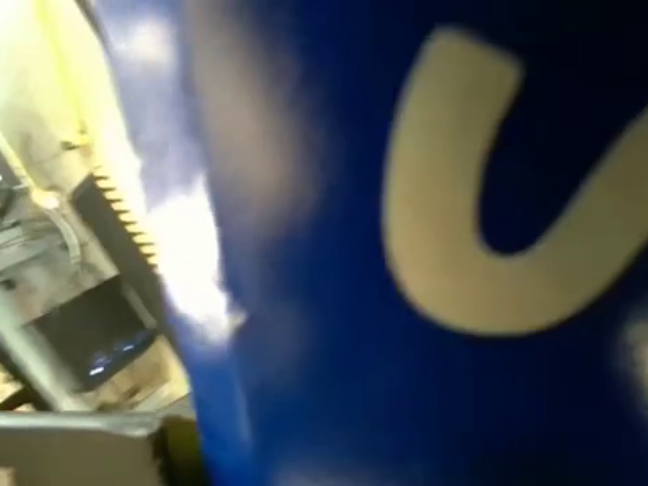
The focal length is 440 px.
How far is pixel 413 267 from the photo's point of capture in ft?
0.158

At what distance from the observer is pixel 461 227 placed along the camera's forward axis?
0.153 feet

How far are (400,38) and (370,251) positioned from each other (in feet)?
0.072

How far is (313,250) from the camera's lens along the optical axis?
49 mm

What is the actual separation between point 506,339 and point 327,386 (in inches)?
0.85

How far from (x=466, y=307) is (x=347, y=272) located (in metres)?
0.014

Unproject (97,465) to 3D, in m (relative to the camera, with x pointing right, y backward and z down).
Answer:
(-0.019, -0.039, 0.019)

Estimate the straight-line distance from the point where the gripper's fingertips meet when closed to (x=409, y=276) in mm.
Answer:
63

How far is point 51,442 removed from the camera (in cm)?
3.8

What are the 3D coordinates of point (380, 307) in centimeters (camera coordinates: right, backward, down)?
(0.6, -4.9, 0.7)

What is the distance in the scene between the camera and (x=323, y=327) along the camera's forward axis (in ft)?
0.166

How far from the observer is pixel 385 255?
4.8 centimetres

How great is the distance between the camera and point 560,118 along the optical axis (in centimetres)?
4.2

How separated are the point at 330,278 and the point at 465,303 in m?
0.016

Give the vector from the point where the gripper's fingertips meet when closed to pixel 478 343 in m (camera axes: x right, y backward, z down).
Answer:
(-0.003, 0.059, -0.009)

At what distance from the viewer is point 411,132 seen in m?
0.044

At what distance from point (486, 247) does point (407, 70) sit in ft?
0.067

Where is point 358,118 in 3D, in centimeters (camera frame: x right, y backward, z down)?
(0.4, -4.4, -1.3)

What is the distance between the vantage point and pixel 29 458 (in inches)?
1.55
